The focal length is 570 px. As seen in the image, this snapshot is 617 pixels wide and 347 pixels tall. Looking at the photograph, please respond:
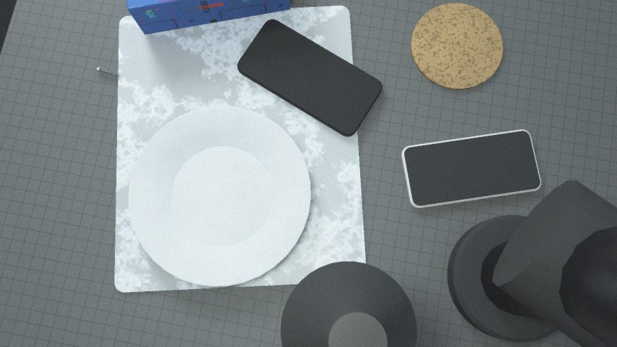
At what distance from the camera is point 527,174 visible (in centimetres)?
61.5

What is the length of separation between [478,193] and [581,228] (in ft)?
0.79

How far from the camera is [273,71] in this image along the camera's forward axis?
63.8cm

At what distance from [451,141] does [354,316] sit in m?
0.37

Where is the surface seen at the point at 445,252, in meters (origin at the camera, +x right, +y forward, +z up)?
(0.146, 0.609, -0.084)

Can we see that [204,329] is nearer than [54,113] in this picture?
Yes

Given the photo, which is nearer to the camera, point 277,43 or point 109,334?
point 109,334

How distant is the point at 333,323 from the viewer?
30.0 cm

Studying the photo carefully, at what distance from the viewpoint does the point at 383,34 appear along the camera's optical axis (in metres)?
0.66

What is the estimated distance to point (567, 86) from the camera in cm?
64.2

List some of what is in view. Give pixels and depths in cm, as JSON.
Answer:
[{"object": "phone", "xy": [310, 77], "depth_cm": 63.6}, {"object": "plate", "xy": [219, 195], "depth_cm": 61.6}, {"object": "coaster", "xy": [456, 46], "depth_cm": 64.8}]

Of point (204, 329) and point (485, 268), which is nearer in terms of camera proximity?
point (485, 268)

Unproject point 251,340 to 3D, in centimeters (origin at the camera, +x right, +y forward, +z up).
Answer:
(-5.9, 59.4, -17.4)

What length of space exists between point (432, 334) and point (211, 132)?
318 mm

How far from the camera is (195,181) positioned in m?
0.62

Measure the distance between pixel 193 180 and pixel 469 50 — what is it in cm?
34.2

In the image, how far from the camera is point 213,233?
1.996 ft

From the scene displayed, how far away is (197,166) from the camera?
622 mm
